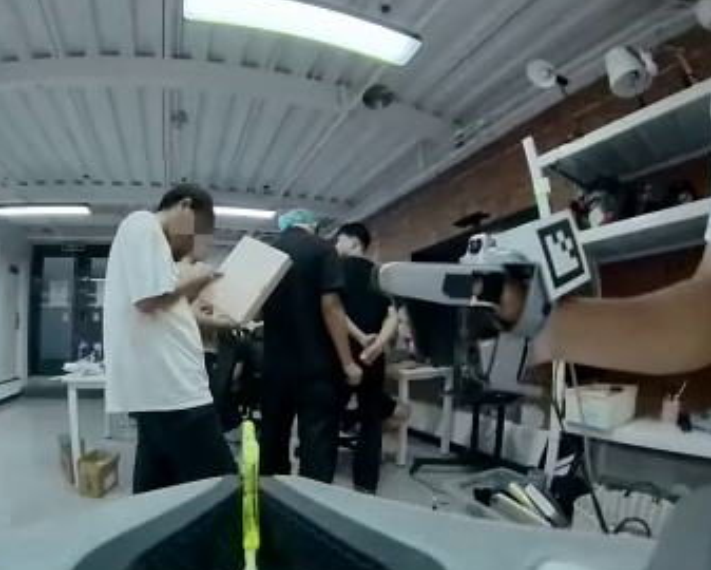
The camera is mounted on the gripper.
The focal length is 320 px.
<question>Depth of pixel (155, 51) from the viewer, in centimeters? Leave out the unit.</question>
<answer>159.6</answer>
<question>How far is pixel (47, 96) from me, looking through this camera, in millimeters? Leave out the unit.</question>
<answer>1508</answer>
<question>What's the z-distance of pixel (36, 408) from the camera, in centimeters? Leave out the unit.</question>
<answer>249.1</answer>
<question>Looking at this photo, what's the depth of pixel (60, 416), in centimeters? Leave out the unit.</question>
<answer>237.4</answer>
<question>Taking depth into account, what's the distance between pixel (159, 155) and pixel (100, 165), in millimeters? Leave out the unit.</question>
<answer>707</answer>
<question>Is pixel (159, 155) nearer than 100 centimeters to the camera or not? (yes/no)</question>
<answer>No.</answer>
